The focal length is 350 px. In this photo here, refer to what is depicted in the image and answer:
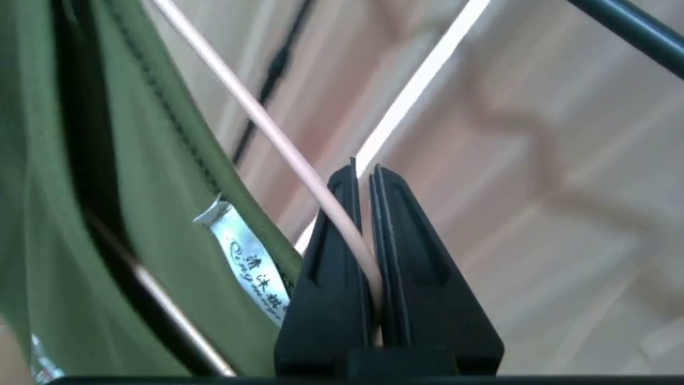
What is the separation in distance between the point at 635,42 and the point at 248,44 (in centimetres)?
69.5

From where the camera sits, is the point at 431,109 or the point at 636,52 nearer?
the point at 636,52

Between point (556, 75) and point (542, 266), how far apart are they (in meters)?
0.30

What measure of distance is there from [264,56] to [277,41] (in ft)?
0.17

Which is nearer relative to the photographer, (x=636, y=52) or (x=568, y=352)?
(x=636, y=52)

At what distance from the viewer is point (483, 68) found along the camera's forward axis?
0.51 meters

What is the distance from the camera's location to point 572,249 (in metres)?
0.53

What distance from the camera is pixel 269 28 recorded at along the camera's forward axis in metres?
0.71

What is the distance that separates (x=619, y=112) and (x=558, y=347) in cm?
40.7

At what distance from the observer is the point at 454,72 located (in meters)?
0.54

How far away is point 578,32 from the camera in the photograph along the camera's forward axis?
0.43 meters

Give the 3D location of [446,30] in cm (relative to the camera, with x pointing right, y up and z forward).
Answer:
(16.0, 25.3, 52.3)

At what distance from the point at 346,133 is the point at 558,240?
0.40 meters

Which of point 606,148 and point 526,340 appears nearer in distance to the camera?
point 606,148

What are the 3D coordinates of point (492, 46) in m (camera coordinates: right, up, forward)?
(0.218, 0.217, 0.496)

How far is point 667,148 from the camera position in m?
0.41

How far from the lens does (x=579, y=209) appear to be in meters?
0.50

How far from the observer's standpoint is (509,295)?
0.62 metres

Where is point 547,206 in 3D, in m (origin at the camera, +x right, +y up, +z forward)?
(0.317, -0.017, 0.527)

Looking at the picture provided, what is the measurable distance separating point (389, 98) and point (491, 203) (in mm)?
250

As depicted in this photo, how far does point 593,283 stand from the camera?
52.9 cm
